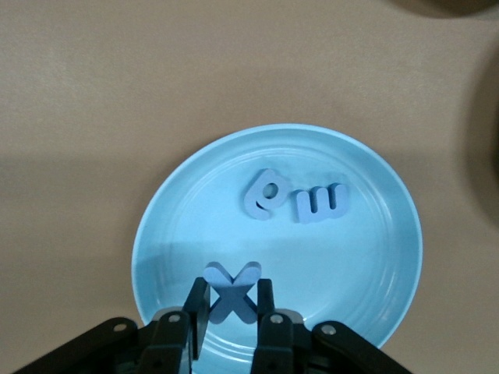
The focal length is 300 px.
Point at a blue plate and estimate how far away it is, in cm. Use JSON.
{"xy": [347, 268], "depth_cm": 23.0}
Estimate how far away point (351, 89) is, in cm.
20.7
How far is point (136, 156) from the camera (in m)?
0.200
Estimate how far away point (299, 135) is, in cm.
18.8
